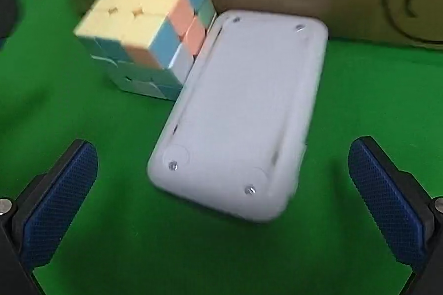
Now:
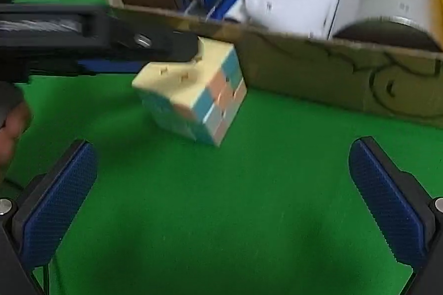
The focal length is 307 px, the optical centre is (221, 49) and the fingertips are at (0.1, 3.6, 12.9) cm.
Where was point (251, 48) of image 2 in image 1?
out of view
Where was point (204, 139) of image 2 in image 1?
[173, 92]
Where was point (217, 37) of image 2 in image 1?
out of view
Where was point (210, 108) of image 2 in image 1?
[177, 50]
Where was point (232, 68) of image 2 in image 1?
out of view
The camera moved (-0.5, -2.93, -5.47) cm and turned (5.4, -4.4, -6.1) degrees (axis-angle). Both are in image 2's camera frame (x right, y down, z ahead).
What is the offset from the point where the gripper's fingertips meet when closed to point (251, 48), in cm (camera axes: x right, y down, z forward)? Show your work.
Match in image 1: out of view, so can't triangulate
Depth ≈ 20.7 cm
Right of the camera = (x − centre x) × depth / focal length = (251 − 221) × 20.7 / 307 = 2.0 cm
Down from the camera = (y − centre y) × depth / focal length = (48 − 49) × 20.7 / 307 = -0.1 cm
Offset = (right, down, depth) − fingertips = (2.0, -0.1, 20.7) − (0.1, 3.6, 12.9) = (1.9, -3.7, 7.8) cm
Is that point where the fingertips would close? no
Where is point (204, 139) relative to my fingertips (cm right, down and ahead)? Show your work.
Match in image 1: (173, 92)
Lens distortion: too large to triangulate
Depth ≈ 21.2 cm
Right of the camera ≈ -1.2 cm
Down from the camera ≈ 6.4 cm
Offset = (right, down, depth) − fingertips = (-1.2, 6.4, 21.2) − (0.1, 3.6, 12.9) = (-1.3, 2.8, 8.3) cm
Is that point where the fingertips would close? no
